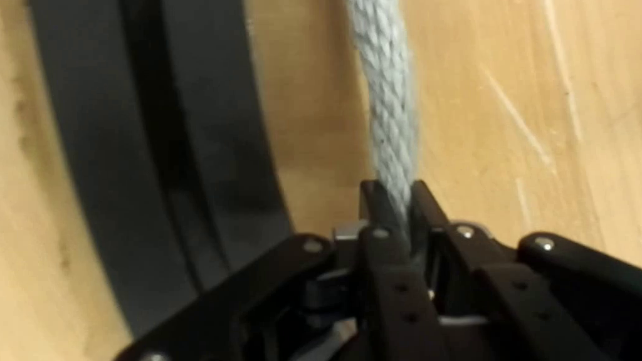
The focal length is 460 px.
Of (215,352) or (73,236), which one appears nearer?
(215,352)

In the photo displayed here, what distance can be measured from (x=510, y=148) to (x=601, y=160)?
2.48 inches

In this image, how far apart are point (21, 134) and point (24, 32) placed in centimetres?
4.7

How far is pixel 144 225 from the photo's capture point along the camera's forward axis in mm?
198

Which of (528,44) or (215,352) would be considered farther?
(528,44)

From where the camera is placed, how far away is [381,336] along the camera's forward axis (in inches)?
3.16

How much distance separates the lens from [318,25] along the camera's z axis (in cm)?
24.2

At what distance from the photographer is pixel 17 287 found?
21.7 centimetres

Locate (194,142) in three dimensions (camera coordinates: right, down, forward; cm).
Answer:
(-5.7, -1.7, 20.9)

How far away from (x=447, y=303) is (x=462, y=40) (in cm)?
17.6

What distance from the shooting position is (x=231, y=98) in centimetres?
21.1

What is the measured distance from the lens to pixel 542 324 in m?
0.084

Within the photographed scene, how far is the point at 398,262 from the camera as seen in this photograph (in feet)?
0.350

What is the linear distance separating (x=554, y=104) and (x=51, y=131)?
273mm

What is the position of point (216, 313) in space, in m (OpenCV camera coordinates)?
(-0.021, 0.027, 0.093)

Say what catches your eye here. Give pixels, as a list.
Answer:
- black track (106, 127)

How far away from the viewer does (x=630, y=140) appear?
28.8 cm

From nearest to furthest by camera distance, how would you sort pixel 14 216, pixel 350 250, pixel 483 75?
pixel 350 250
pixel 14 216
pixel 483 75
